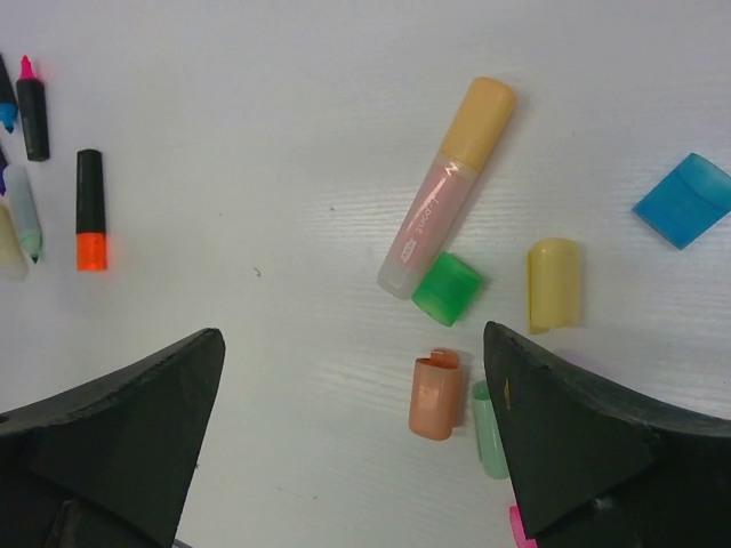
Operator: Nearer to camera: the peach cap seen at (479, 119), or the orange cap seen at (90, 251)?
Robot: That would be the peach cap.
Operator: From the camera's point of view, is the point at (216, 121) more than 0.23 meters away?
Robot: Yes.
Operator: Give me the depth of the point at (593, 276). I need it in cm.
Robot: 20.5 centimeters.
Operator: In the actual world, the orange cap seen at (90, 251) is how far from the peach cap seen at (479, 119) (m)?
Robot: It's about 0.339 meters.
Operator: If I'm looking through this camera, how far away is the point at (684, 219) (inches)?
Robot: Roughly 7.0 inches.
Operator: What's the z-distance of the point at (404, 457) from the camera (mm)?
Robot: Maybe 258 millimeters.
